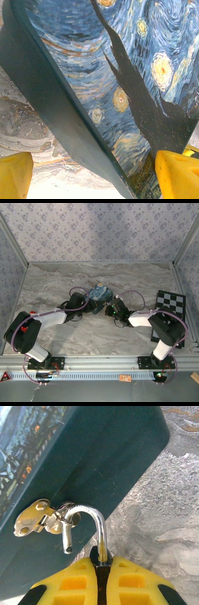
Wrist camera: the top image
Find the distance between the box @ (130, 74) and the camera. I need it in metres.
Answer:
about 0.081m
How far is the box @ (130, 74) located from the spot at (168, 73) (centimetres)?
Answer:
about 3.5cm
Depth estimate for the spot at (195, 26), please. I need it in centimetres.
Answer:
about 12.1cm
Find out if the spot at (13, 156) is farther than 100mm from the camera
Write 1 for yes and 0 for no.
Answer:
0
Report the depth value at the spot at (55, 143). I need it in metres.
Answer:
about 0.136m
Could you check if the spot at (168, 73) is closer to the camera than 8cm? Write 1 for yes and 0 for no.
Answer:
0
